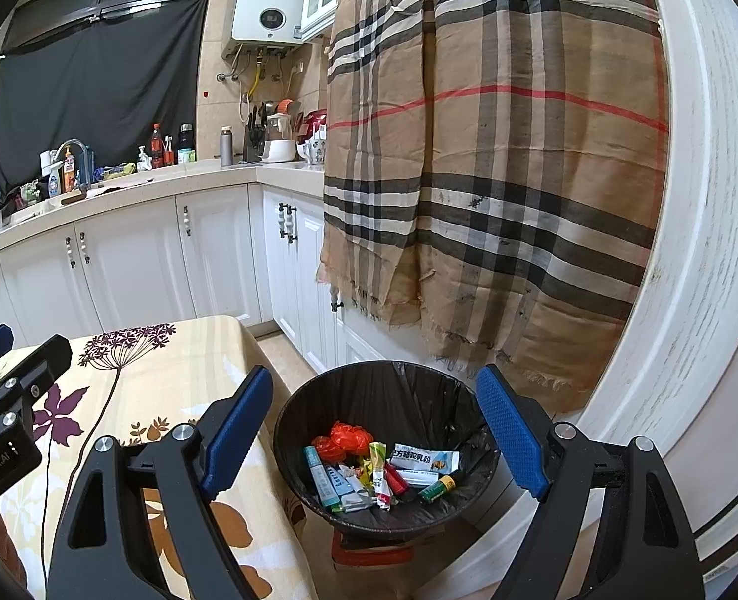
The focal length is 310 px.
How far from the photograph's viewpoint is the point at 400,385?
45.1 cm

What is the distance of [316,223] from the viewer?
78.8 centimetres

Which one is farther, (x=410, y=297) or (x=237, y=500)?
(x=410, y=297)

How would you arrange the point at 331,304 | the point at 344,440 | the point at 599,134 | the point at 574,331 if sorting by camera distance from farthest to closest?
the point at 331,304 → the point at 344,440 → the point at 574,331 → the point at 599,134

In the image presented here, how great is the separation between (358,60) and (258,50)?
1.250 m

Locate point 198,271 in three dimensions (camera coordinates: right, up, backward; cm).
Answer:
(-68.0, 10.7, -108.6)

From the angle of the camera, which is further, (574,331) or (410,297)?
(410,297)

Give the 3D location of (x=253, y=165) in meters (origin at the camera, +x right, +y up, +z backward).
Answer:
(-0.552, 0.633, -1.280)

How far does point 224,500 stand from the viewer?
0.181 metres

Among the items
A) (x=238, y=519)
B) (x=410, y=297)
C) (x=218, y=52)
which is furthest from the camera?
(x=218, y=52)

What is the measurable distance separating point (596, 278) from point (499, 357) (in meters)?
0.163

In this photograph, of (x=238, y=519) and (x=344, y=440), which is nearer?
(x=238, y=519)

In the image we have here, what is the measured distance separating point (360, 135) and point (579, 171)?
358mm

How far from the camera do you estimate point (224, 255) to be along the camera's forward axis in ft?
3.698

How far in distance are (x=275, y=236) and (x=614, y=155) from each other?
1058 millimetres

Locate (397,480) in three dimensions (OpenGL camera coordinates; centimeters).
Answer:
(3.7, -24.8, -36.7)

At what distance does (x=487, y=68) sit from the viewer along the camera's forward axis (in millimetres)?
246

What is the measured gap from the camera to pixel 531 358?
12.59 inches

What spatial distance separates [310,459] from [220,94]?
1.710 metres

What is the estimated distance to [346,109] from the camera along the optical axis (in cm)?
47.5

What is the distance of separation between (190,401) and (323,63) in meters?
1.497

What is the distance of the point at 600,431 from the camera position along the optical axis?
0.115 metres

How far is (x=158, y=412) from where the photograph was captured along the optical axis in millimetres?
245
